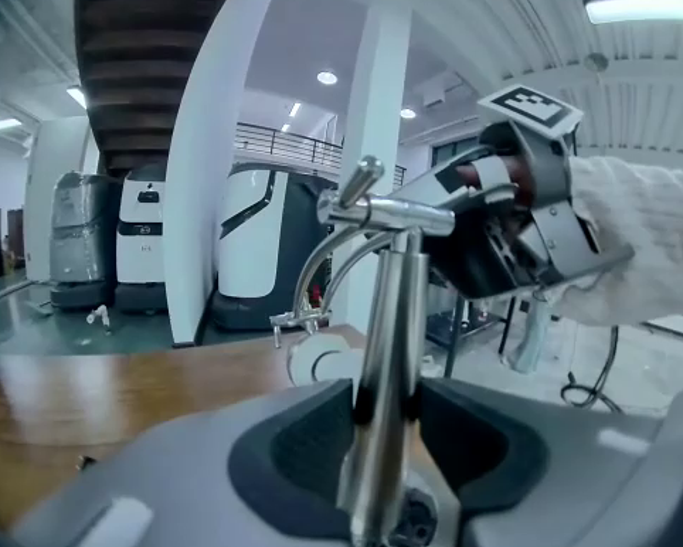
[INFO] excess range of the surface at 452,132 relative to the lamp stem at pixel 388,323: 5.14 metres
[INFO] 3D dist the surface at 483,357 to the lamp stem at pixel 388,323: 2.11 metres
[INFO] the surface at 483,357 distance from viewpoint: 1.59 metres
